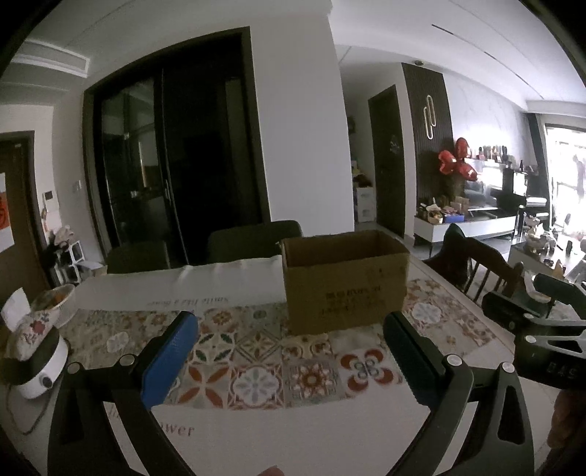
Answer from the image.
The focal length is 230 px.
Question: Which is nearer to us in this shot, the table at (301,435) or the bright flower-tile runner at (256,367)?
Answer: The table.

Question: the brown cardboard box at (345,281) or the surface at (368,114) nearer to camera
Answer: The brown cardboard box at (345,281).

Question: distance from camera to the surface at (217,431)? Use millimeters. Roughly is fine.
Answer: 225 mm.

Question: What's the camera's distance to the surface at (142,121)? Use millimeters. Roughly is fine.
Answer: 1271 mm.

